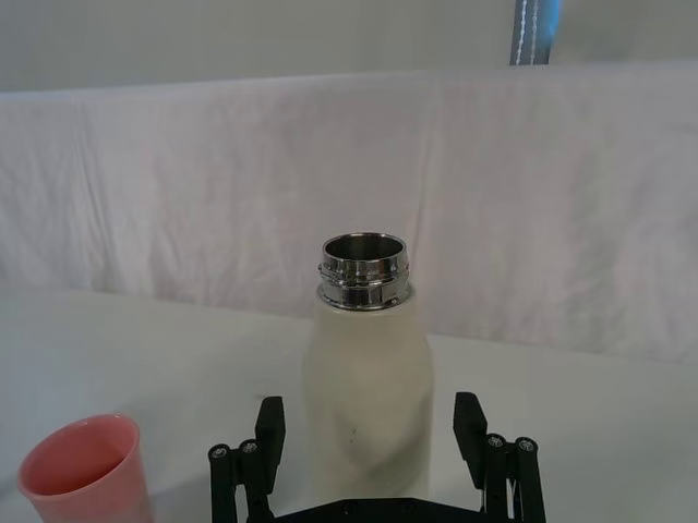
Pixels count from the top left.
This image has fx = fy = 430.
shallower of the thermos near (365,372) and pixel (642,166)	The thermos near (365,372).
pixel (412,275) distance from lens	585mm.
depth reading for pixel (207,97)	582mm.
